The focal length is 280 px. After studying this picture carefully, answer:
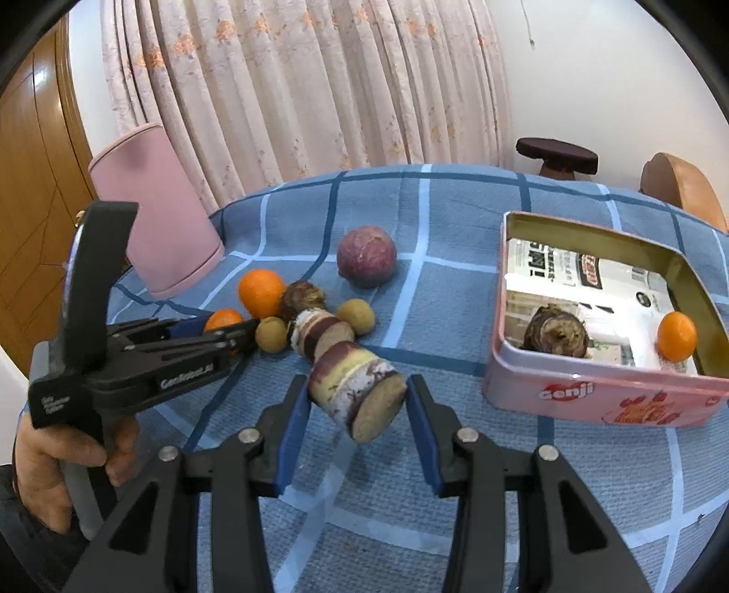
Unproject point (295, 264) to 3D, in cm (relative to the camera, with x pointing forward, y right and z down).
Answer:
(29.4, -6.6, -5.1)

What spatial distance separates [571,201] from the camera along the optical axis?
200 mm

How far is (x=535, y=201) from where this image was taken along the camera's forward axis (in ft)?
0.712

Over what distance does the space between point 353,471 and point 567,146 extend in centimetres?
225.7

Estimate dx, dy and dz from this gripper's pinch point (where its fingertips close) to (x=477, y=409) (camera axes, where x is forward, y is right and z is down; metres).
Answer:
(0.007, 0.065, 0.017)

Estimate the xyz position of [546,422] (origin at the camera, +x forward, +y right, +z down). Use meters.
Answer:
(0.118, 0.104, 0.060)

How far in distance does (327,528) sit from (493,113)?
7.761 ft

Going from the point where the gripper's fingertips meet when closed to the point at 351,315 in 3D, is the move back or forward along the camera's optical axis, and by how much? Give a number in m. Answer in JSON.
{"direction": "forward", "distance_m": 0.059}

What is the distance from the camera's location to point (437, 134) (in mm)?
1328

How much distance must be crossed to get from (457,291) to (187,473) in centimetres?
20.6

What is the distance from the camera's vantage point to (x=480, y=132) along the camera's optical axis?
1.544m

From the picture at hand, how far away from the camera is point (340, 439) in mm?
141

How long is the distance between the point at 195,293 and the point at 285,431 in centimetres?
28.7

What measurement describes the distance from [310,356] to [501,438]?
119 mm

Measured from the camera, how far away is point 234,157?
2.721 ft

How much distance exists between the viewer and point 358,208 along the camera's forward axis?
290 mm

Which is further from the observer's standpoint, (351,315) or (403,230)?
(403,230)

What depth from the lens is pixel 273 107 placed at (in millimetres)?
821

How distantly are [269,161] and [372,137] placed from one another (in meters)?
0.544

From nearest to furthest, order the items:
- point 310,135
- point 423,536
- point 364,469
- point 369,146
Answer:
point 423,536, point 364,469, point 310,135, point 369,146

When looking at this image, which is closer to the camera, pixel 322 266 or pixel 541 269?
pixel 541 269

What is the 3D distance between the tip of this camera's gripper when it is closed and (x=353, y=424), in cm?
3.1

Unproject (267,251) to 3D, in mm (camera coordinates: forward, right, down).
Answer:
(337, -112, -77)

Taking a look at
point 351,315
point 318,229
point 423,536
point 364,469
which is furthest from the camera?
point 318,229

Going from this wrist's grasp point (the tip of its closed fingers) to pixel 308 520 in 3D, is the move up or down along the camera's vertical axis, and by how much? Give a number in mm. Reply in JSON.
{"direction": "down", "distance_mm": 66}

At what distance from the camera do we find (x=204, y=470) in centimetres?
6.4
